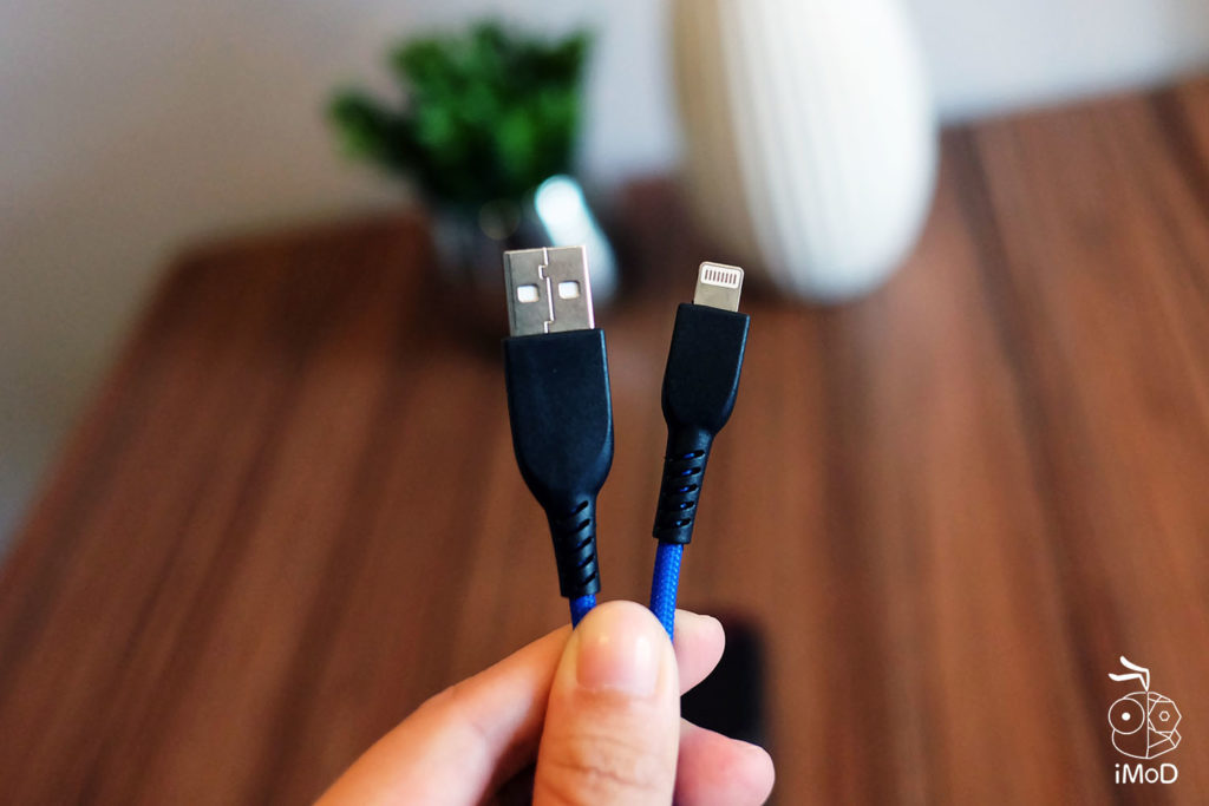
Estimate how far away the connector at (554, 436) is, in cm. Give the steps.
Opposite edges: (547, 248), (577, 623)
Physical span ≈ 5.5 cm
Apparent span = √((577 − 547)² + (623 − 248)²) = 376 px
Focal length ≈ 910 px
Distance = focal length × physical span / apparent span = 910 × 5.5 / 376 = 13.3 cm
